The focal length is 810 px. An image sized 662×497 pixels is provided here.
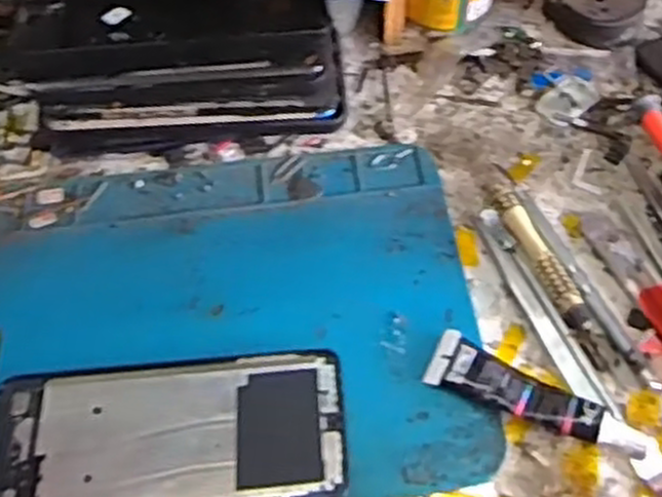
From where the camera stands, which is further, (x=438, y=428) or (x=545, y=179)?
(x=545, y=179)

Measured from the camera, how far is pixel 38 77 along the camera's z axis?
423 millimetres

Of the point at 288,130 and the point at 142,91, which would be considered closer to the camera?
the point at 142,91

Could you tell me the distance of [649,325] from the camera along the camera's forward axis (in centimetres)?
41.6

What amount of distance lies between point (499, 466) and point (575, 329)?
8.1 centimetres

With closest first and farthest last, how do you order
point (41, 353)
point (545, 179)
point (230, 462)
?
point (230, 462)
point (41, 353)
point (545, 179)

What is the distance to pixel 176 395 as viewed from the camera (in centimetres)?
39.9

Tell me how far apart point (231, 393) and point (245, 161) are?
0.143m

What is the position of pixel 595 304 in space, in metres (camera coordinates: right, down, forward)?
(0.139, 0.028, 0.418)

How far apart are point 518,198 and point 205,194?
0.177 m

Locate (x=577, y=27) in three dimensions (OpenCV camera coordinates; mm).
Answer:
(168, -151, 527)

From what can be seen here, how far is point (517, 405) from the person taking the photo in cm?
38.8

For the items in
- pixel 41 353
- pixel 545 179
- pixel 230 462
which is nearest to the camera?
pixel 230 462

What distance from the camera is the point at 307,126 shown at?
48.8cm

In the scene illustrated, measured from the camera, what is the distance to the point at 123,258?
448 mm

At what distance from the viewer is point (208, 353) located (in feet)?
1.380

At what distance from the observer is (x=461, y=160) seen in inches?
18.80

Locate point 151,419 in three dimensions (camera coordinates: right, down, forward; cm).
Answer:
(-8.2, 7.8, 39.6)

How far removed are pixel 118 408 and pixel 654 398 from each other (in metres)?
0.258

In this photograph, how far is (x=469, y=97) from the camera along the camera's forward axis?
0.502 m

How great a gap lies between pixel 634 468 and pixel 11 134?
0.391 meters

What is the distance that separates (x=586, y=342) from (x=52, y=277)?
0.919 ft

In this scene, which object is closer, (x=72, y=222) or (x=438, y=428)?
(x=438, y=428)
